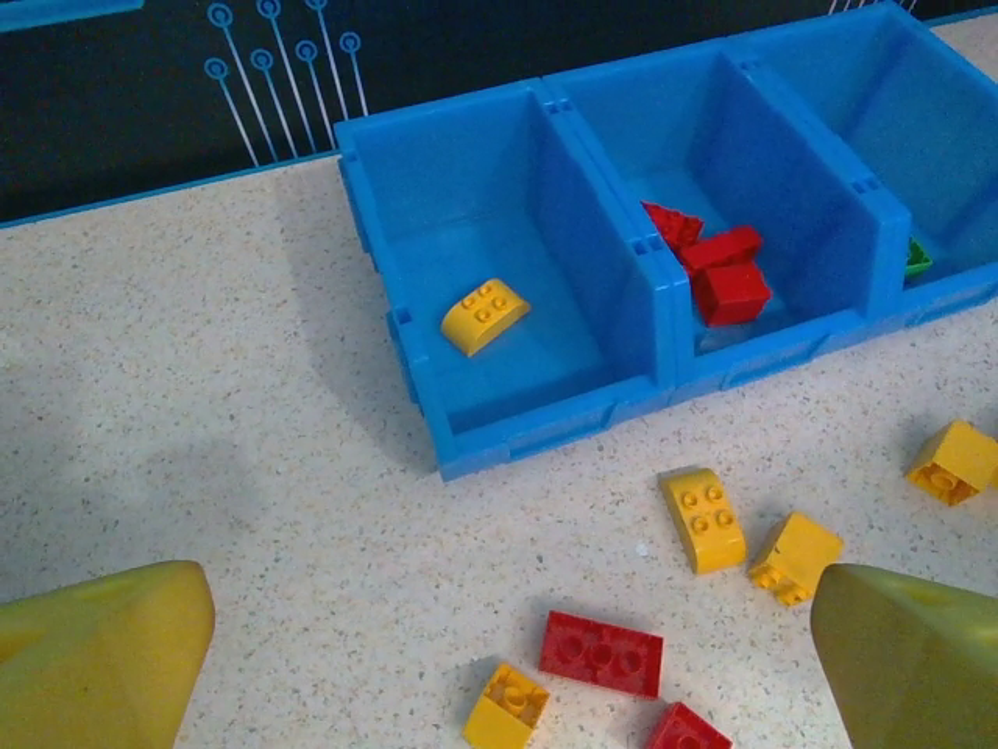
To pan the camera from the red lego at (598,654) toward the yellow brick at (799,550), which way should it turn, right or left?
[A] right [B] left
[A]

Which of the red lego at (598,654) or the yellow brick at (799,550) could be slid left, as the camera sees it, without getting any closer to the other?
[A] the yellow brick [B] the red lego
[B]

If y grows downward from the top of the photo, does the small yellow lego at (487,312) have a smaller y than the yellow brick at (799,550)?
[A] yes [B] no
[A]

